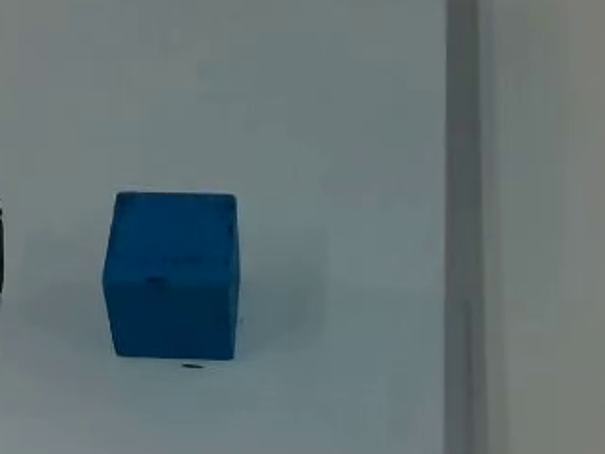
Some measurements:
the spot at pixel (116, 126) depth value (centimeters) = 55.8
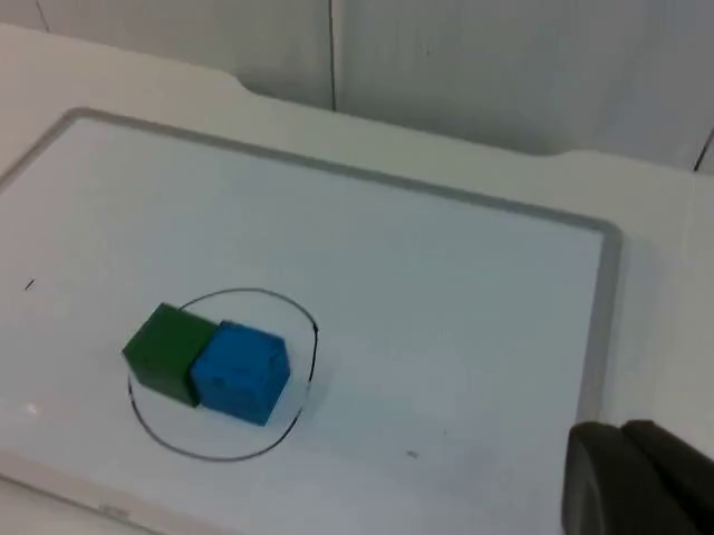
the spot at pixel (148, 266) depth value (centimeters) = 59.0
